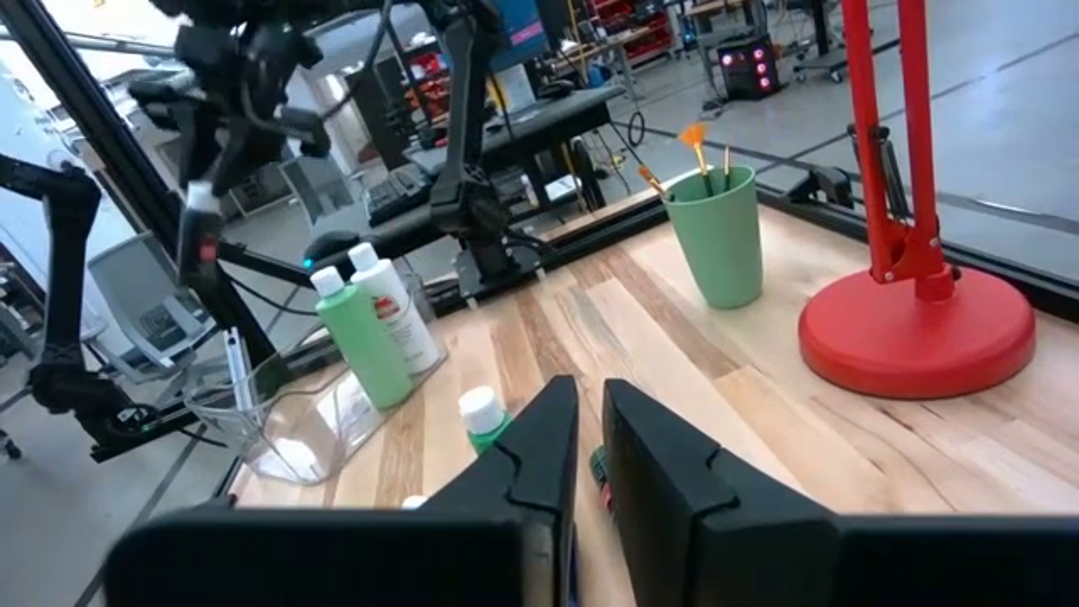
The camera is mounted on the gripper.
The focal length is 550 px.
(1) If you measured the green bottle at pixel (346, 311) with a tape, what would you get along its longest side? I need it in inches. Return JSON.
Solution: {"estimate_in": 6.6}
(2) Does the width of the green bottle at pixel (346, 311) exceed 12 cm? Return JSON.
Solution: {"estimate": false}
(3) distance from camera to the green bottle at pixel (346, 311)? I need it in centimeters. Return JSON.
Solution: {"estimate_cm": 56.9}
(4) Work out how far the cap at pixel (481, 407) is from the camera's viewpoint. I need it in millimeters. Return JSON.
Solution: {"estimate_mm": 376}
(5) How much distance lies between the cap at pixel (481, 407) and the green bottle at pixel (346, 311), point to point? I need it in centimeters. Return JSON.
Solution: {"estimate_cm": 26.0}
